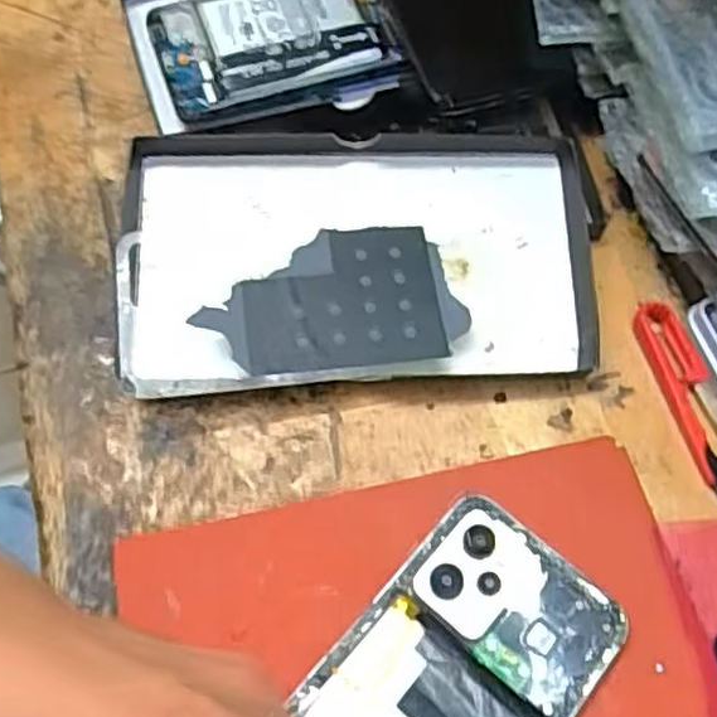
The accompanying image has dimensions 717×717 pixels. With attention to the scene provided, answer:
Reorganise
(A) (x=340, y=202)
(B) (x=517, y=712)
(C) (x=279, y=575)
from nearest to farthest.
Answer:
(B) (x=517, y=712) < (C) (x=279, y=575) < (A) (x=340, y=202)

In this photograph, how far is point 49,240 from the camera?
1.248ft

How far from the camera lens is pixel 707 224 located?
320 mm

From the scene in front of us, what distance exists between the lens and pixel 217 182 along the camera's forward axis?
0.37 meters

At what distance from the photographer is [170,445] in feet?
1.11

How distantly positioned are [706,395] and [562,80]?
167 mm

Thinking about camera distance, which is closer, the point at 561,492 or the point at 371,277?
the point at 561,492

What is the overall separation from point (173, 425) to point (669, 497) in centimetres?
20.4

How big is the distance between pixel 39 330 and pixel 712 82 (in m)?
0.29

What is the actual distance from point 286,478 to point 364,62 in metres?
0.20

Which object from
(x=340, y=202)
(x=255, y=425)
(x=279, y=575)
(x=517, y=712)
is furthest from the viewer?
(x=340, y=202)

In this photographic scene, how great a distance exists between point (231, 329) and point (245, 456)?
2.04 inches

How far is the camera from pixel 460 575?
11.75 inches

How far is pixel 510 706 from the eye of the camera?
279 millimetres

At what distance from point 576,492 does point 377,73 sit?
216 millimetres

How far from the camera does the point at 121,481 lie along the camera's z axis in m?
0.33

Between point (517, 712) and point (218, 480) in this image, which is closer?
point (517, 712)

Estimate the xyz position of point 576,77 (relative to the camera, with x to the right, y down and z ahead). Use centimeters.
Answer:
(10.7, -13.8, 39.2)

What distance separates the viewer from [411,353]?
1.109 feet

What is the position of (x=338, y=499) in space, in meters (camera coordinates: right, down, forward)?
(-0.008, 0.055, 0.320)

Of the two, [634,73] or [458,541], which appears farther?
[634,73]

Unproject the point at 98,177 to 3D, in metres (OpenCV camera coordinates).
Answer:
(-0.125, -0.088, 0.400)

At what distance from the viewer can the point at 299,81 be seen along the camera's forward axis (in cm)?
38.4
